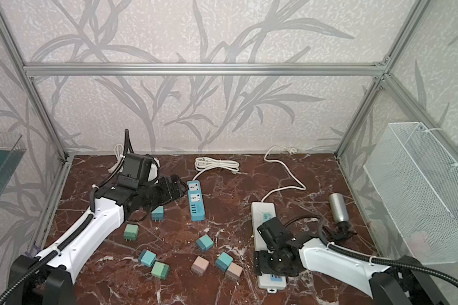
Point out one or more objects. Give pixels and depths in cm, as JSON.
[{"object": "teal plug adapter", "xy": [205, 242], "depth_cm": 95.9}, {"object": "teal plug adapter", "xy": [148, 257], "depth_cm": 92.5}, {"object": "white wire mesh basket", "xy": [443, 215], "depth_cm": 63.2}, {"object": "teal plug adapter", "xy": [224, 260], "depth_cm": 91.8}]
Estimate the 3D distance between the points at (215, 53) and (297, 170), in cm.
57.2
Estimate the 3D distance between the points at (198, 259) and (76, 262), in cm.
50.1
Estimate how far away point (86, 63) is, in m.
0.969
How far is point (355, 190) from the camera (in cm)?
117.8
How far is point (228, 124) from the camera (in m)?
1.188
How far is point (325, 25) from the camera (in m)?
0.886
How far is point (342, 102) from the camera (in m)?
1.106
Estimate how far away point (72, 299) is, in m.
0.463
